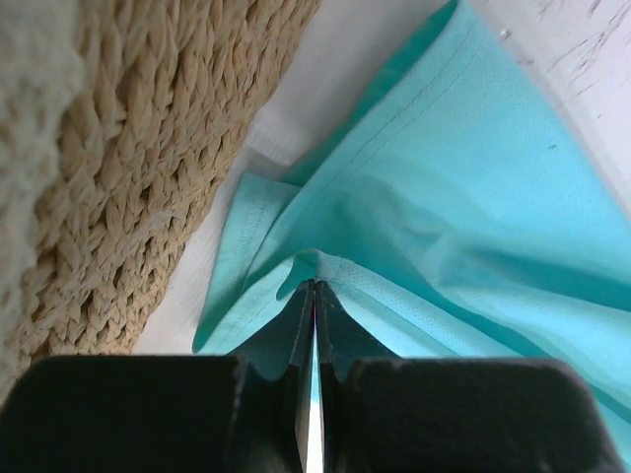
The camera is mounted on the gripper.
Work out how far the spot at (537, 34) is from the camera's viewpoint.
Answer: ~14.1 cm
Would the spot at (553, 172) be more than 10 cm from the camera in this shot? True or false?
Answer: true
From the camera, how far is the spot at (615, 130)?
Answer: ~15.1 cm
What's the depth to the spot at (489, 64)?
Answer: ~14.1 cm
